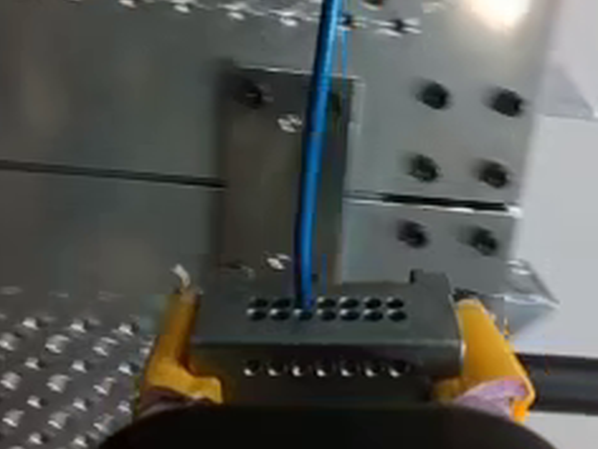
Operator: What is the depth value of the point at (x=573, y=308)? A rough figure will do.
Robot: About 0.39 meters.
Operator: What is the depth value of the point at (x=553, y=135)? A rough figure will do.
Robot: About 0.35 meters.
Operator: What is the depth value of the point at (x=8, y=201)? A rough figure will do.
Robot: About 0.31 meters.
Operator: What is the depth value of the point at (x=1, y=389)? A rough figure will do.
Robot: About 0.34 meters.
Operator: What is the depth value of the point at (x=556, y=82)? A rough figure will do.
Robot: About 0.31 meters.
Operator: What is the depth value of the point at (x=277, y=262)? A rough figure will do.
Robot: About 0.32 meters.
